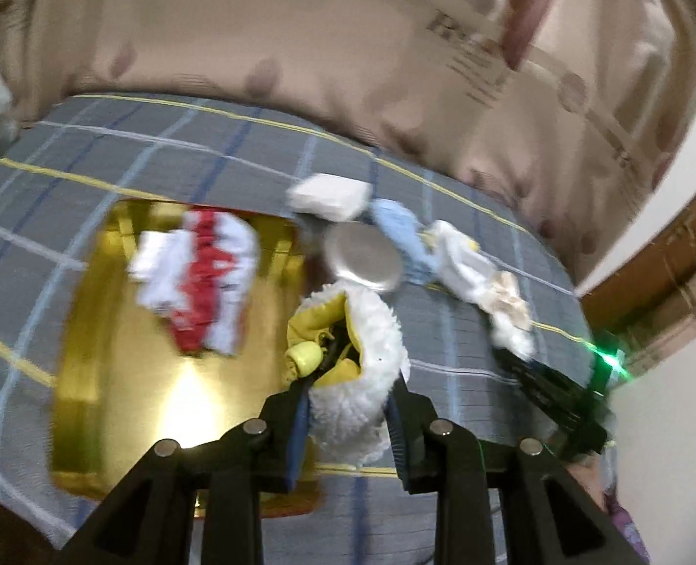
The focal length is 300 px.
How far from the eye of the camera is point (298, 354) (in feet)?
0.342

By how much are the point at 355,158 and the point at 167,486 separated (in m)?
0.470

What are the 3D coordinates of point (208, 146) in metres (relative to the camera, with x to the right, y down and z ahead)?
(-0.189, -0.186, 0.348)

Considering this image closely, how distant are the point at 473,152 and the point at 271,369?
1.641ft

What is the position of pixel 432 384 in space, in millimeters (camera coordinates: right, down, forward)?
(85, 102, 282)

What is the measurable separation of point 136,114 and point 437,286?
0.523 m

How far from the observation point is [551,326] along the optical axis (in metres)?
0.438

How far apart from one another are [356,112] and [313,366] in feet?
1.496

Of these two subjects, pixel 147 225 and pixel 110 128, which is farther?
pixel 110 128

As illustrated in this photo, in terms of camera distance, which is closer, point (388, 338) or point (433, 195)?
point (388, 338)

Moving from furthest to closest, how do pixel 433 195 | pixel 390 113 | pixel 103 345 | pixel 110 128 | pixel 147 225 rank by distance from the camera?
1. pixel 433 195
2. pixel 390 113
3. pixel 110 128
4. pixel 147 225
5. pixel 103 345

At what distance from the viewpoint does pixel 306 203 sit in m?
0.318

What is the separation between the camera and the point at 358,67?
1.243 feet

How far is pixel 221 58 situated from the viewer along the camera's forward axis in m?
0.353

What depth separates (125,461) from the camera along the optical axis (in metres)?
0.140

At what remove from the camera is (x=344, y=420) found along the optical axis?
96 mm

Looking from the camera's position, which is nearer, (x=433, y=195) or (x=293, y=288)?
(x=293, y=288)

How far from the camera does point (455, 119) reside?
0.429 m

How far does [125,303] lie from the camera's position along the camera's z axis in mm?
202

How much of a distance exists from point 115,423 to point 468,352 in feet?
1.169

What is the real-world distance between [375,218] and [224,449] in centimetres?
31.7

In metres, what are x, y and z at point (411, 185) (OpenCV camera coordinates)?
(0.104, -0.161, 0.472)

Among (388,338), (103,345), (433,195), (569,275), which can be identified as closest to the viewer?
(388,338)
